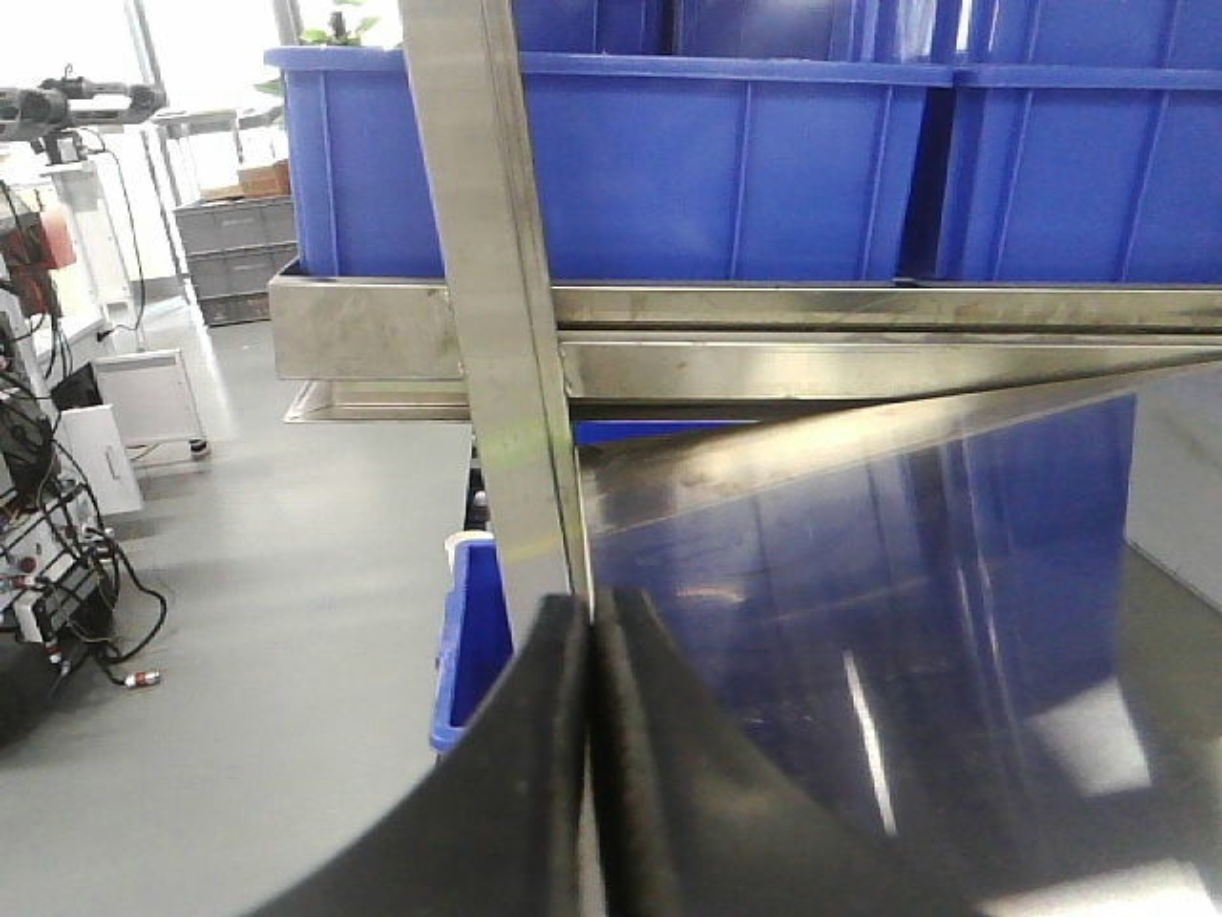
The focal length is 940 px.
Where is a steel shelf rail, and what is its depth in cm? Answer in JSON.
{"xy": [860, 344], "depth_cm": 64.2}
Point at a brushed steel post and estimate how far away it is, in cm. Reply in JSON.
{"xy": [487, 287], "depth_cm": 60.6}
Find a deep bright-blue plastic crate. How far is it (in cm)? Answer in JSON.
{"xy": [631, 172], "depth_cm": 67.7}
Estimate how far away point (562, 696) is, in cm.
9.0
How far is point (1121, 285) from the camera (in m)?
0.68
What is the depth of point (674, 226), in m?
0.70
